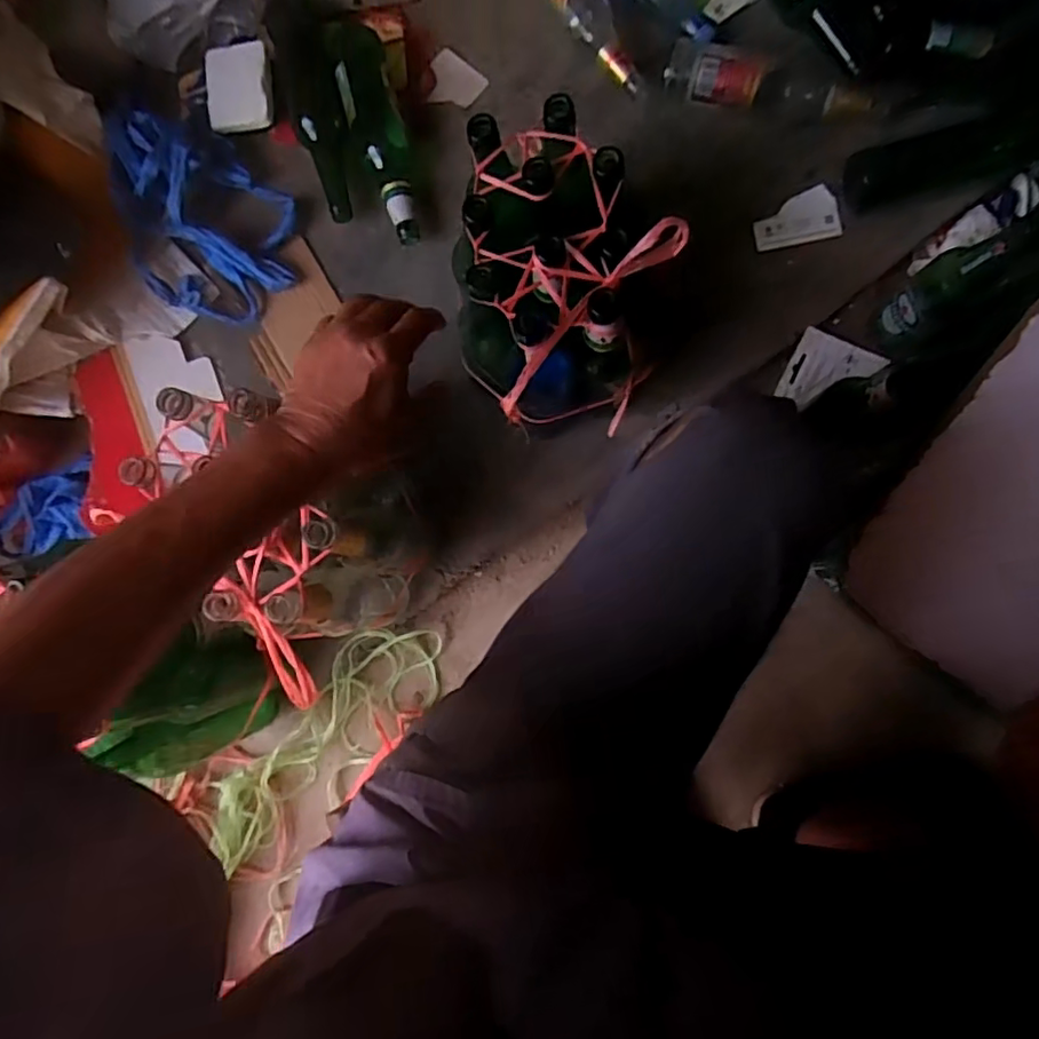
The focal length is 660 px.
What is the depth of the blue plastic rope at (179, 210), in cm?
81.3
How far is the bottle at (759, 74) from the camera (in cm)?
77.5
